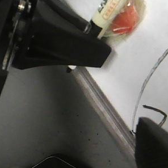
How far away from the viewer does the rail near (106, 106) sit? 25.7 cm
I want the one farther from the camera, point (147, 113) or point (149, 131). Point (147, 113)
Point (144, 132) is how far from the camera? 10.6 cm
